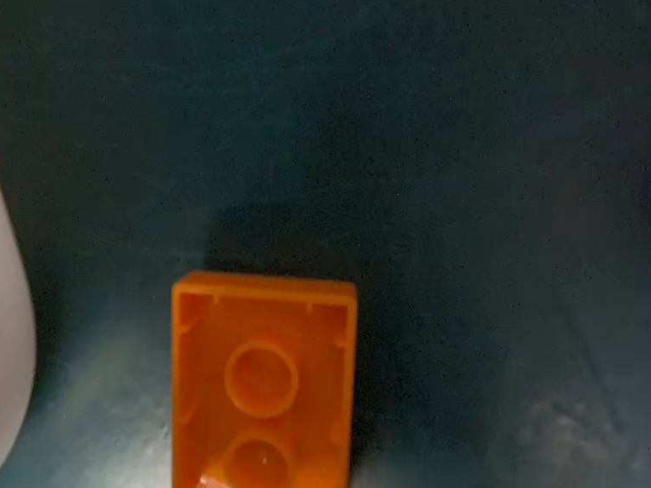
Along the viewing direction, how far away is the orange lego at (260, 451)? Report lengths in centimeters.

approximately 10.7 cm

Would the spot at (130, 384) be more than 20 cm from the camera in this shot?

no

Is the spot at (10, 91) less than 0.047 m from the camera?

no

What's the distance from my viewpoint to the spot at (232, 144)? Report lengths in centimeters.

approximately 10.7 cm

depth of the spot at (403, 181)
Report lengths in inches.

approximately 4.2 in

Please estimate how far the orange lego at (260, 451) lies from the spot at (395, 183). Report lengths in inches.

approximately 2.1 in

